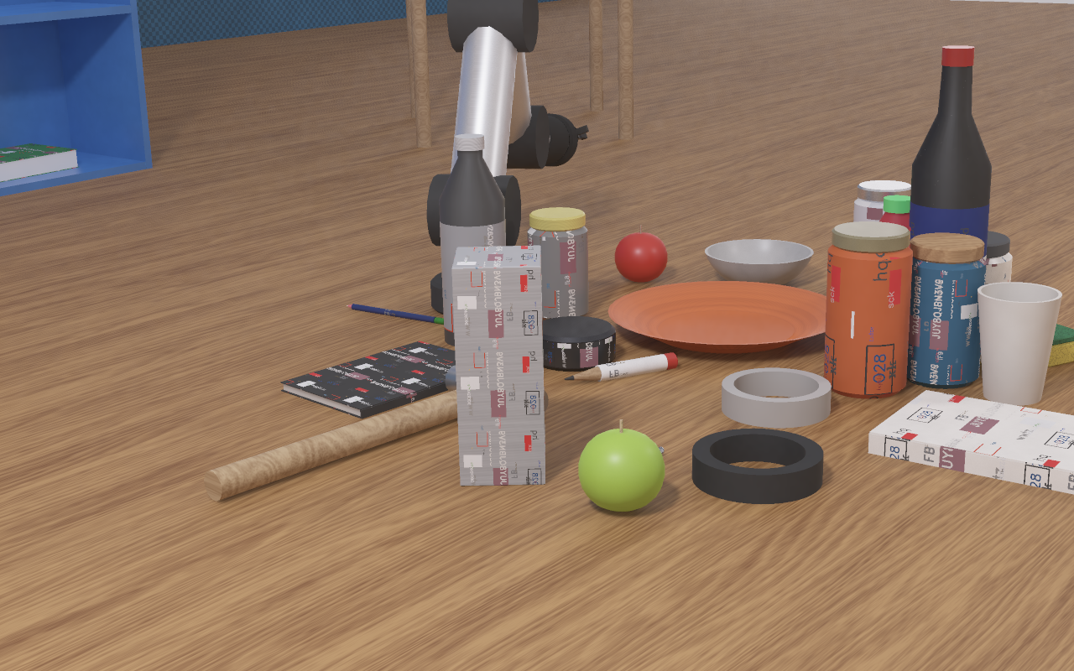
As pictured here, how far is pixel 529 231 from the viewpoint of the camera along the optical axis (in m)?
1.640

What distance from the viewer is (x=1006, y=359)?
1.343 m

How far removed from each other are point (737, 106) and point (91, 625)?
2.441 metres

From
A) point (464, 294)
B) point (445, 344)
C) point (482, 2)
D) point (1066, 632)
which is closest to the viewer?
point (1066, 632)

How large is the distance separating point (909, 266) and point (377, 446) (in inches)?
19.85

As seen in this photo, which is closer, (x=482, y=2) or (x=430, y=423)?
(x=430, y=423)

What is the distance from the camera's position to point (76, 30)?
105.03 inches

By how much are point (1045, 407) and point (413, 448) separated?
0.567 metres

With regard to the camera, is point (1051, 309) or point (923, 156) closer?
point (1051, 309)

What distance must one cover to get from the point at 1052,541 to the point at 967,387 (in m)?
0.345

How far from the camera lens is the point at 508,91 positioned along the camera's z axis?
5.561ft

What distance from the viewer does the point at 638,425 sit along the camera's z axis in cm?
132.8

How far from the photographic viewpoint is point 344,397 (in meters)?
1.390

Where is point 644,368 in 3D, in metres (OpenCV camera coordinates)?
(0.105, 0.032, 1.460)

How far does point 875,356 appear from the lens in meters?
1.364

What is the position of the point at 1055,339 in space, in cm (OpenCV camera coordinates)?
(50.0, 0.4, 145.2)

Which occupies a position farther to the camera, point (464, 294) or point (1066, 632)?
point (464, 294)

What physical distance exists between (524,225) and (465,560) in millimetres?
1106

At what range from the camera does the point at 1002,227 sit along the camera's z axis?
204.5cm

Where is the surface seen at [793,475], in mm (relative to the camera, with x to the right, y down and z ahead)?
(196, 108, 1152)

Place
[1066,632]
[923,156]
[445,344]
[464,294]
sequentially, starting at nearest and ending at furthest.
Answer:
[1066,632] < [464,294] < [923,156] < [445,344]

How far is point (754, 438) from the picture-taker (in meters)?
1.234

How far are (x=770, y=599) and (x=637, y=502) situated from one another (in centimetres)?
15.7
